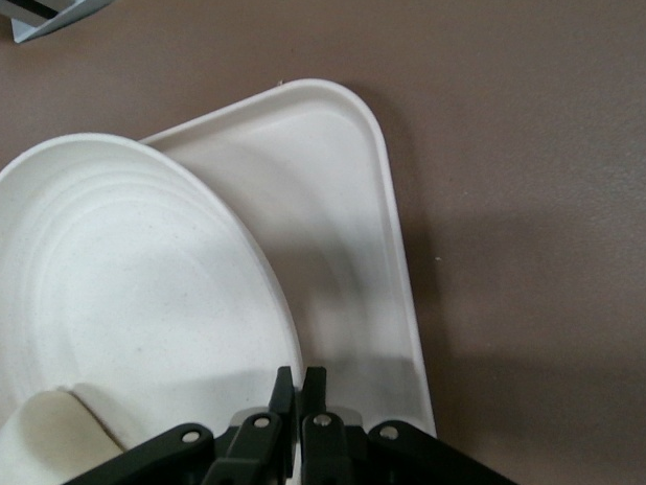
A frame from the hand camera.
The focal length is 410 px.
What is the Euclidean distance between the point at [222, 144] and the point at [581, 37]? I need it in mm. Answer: 136 mm
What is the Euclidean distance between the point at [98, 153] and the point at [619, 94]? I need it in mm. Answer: 190 mm
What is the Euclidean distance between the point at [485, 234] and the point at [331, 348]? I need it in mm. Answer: 72 mm
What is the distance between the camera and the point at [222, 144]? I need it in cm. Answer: 17.4 cm
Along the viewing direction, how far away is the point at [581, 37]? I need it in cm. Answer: 12.5 cm
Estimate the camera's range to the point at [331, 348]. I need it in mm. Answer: 160 mm
